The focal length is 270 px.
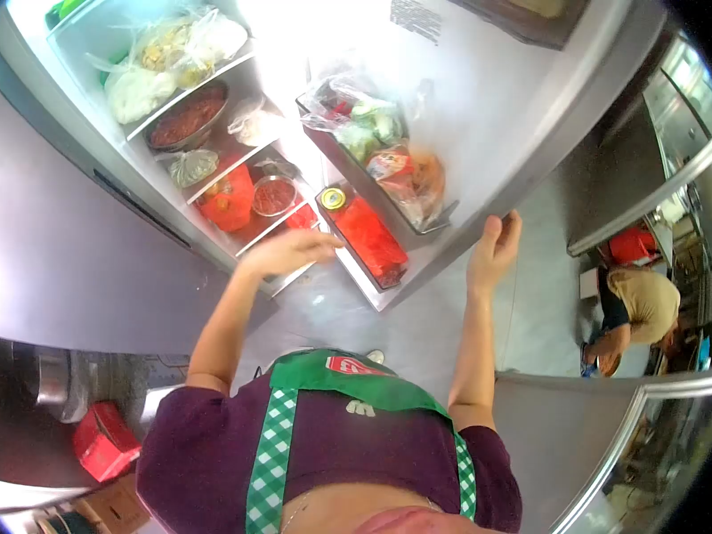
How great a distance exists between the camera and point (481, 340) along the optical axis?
362mm

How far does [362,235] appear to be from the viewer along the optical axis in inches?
28.96

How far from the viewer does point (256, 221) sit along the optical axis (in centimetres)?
90.3

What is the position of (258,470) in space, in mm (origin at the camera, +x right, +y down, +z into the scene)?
(-67, 148, 147)

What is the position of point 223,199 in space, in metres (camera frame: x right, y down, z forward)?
(-0.402, -0.207, 0.752)

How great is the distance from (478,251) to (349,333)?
1.142m

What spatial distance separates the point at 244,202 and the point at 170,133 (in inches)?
13.04

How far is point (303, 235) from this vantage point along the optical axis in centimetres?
38.5

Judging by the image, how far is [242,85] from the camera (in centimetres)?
63.5

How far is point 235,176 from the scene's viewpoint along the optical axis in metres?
0.794

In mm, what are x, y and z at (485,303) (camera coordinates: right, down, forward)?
(183, 51, 353)

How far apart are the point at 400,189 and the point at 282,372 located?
10.54 inches

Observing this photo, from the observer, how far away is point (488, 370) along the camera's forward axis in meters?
0.372

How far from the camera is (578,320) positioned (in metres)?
1.547

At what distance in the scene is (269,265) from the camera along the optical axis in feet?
1.184
